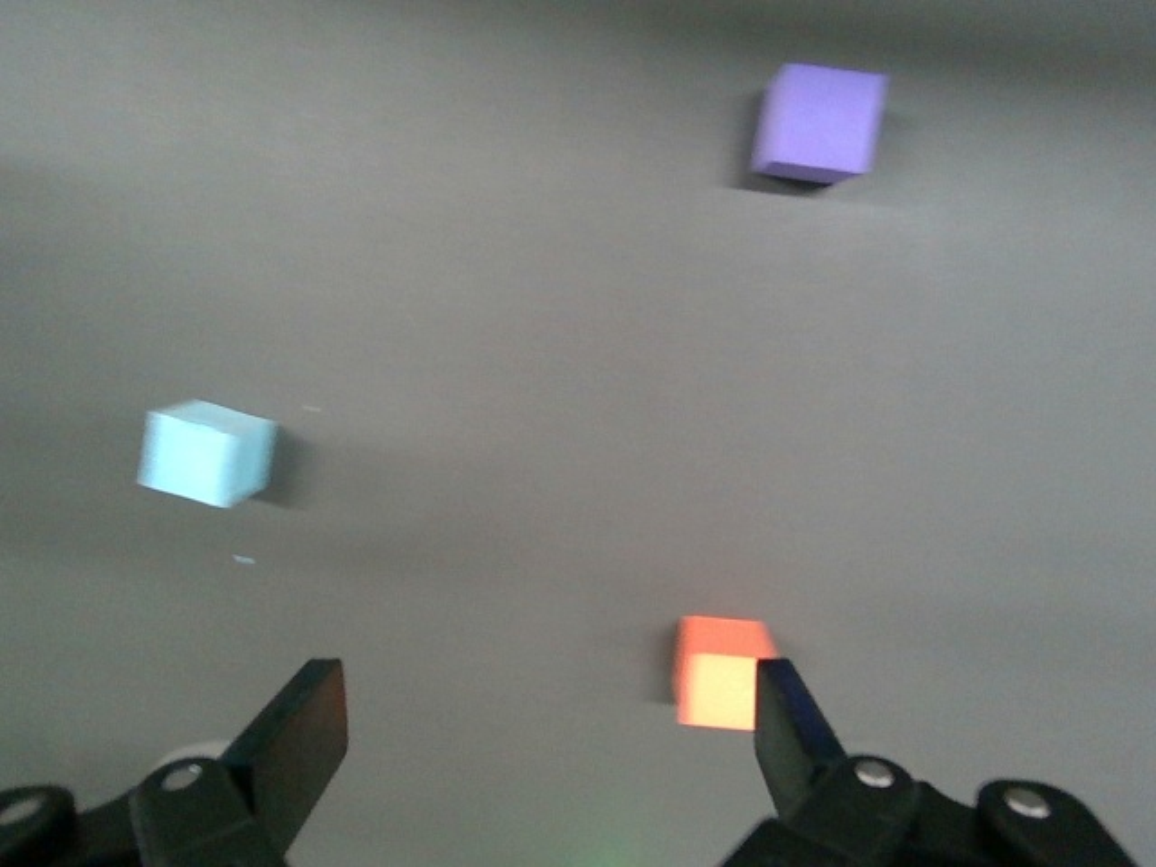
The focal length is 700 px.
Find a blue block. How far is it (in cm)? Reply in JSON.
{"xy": [208, 456], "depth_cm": 51.4}
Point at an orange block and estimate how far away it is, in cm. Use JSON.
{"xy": [723, 672], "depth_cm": 53.2}
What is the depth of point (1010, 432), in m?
0.540
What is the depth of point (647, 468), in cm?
56.1
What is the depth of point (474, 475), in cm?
57.0
